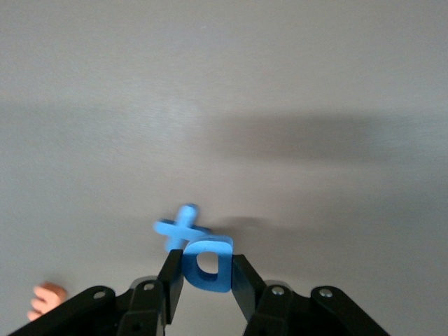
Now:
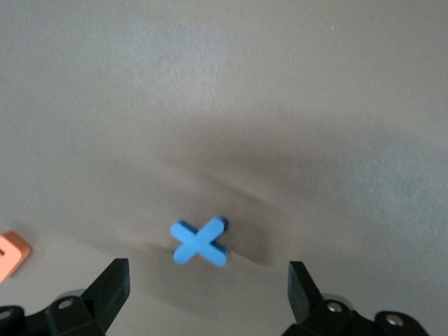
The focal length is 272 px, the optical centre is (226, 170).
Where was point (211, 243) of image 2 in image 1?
[191, 227]
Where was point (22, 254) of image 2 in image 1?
[58, 296]
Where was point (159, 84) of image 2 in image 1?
[101, 124]
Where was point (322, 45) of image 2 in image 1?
[200, 41]
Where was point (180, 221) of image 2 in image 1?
[159, 220]
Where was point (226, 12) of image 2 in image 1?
[123, 52]
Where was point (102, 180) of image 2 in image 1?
[92, 214]
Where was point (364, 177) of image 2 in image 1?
[282, 123]
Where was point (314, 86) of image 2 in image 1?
[209, 73]
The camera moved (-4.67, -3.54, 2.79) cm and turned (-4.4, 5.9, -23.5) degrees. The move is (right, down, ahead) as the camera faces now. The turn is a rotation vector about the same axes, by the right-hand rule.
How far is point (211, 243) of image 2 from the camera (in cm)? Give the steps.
Same point in image 1: (191, 227)
Lens distortion: small
With the camera's turn undone = (191, 227) rotated by (4.4, -5.9, 23.5) degrees = (147, 183)
Shift in x = 147 - 211 = -64 px
Pixels from centre = 147 - 226 = -79 px
Depth = (focal length * move right - pixels from centre * move ahead) / shift = (272 * (-4.67) - (-79) * 2.79) / (-64) = (-1270.24 - (-220.41)) / (-64) = -1049.83 / (-64) = 16.4 cm
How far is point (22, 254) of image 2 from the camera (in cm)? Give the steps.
Same point in image 1: (58, 296)
Lens distortion: small
With the camera's turn undone = (58, 296) rotated by (4.4, -5.9, 23.5) degrees = (-14, 194)
Shift in y = 194 - 254 = -60 px
Pixels from centre = 194 - 170 = 24 px
Depth = (focal length * move down - pixels from centre * move ahead) / shift = (272 * (-3.54) - 24 * 2.79) / (-60) = (-962.88 - 66.96) / (-60) = -1029.84 / (-60) = 17.2 cm
